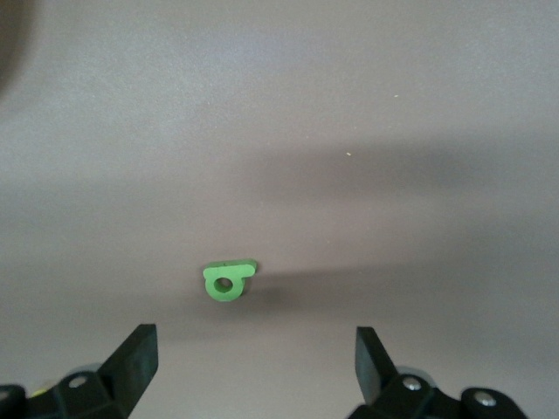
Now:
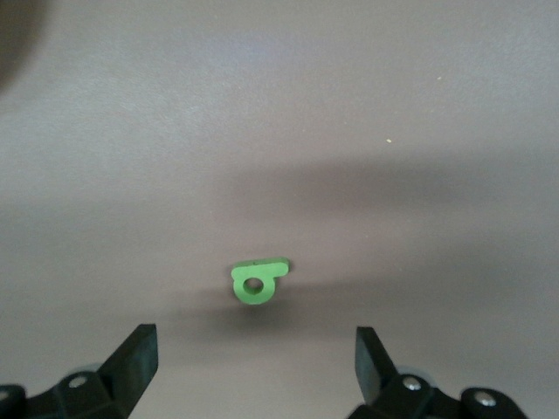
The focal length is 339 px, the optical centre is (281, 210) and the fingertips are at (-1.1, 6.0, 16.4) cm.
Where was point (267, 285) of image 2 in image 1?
[236, 285]
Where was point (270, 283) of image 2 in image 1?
[239, 283]
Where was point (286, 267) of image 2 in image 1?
[252, 269]
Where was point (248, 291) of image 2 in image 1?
[219, 289]
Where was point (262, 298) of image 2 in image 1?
[231, 297]
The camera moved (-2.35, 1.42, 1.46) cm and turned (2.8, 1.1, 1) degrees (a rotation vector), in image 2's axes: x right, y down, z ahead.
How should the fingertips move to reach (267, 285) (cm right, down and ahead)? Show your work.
In image 1: (236, 285)
Lens distortion: small
Without the rotation = (236, 285) rotated by (-2.8, -1.1, -1) degrees = (230, 304)
Shift in x = 230 - 267 = -37 px
Pixels from centre = 230 - 281 = -51 px
Depth = (focal length × move right - pixels from centre × move ahead) / shift = (339 × (-2.35) - (-51) × 1.46) / (-37) = (-796.65 - (-74.46)) / (-37) = -722.19 / (-37) = 19.5 cm
Right of the camera = (x - centre x) × depth / focal length = (267 - 281) × 19.5 / 339 = -0.8 cm
Down from the camera = (y - centre y) × depth / focal length = (285 - 210) × 19.5 / 339 = 4.3 cm
From the fingertips = (right, down, depth) - fingertips = (-0.8, 4.3, 19.5) - (-1.1, 6.0, 16.4) = (0.3, -1.7, 3.1) cm
Between the fingers? no
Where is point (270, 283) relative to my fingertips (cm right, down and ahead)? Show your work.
In image 1: (239, 283)
Lens distortion: small
Without the rotation = (239, 283) rotated by (-2.8, -1.1, -1) degrees = (233, 302)
Shift in x = 233 - 270 = -37 px
Pixels from centre = 233 - 281 = -48 px
Depth = (focal length × move right - pixels from centre × move ahead) / shift = (339 × (-2.35) - (-48) × 1.46) / (-37) = (-796.65 - (-70.08)) / (-37) = -726.57 / (-37) = 19.6 cm
Right of the camera = (x - centre x) × depth / focal length = (270 - 281) × 19.6 / 339 = -0.6 cm
Down from the camera = (y - centre y) × depth / focal length = (283 - 210) × 19.6 / 339 = 4.2 cm
From the fingertips = (right, down, depth) - fingertips = (-0.6, 4.2, 19.6) - (-1.1, 6.0, 16.4) = (0.5, -1.8, 3.2) cm
Between the fingers? no
